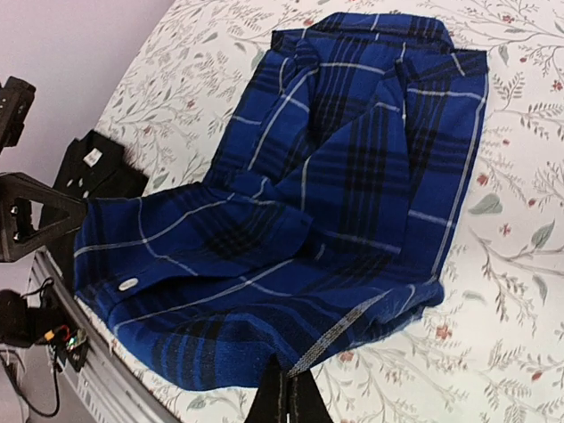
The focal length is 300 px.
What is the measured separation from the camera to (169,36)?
0.50 metres

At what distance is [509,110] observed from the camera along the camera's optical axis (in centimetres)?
22.9

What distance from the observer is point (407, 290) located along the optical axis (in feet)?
0.60

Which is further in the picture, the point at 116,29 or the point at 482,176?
the point at 116,29

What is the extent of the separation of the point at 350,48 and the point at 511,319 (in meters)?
0.31

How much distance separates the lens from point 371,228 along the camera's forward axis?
250 millimetres

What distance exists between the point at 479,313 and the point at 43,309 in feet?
1.99

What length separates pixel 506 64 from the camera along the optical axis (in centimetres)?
23.7

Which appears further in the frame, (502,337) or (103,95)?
(103,95)

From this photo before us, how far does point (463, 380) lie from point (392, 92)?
0.892ft

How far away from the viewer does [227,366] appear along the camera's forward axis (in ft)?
0.34

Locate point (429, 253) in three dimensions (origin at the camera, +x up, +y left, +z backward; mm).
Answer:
(-35, -123, -230)

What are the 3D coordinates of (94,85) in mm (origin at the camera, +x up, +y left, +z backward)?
(264, 393, -517)

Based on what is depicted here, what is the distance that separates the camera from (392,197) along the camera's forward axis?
24.5 centimetres

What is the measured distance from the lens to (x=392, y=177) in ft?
0.81

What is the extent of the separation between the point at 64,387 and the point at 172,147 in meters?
0.49

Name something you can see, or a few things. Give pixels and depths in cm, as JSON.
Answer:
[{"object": "hem", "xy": [305, 349], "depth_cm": 9.4}]

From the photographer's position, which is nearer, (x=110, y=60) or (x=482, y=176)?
(x=482, y=176)
